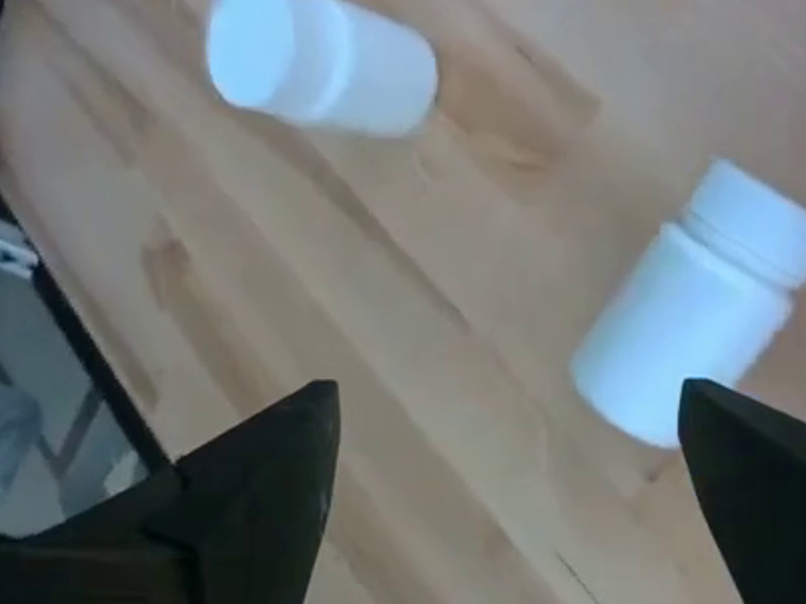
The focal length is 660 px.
Which would be less likely to stick out past the edges of a small coaster if placed on it, the cap at (744, 219) or the bottle at (696, 314)? Answer: the cap
If someone looks at this photo as it is, which side, left or right, should they search for the cap at (744, 219)? Answer: right
If the bottle at (696, 314) were used as a stand-in for the size of the cap at (744, 219), would that underestimate or overestimate the size of the cap at (744, 219)? Answer: overestimate
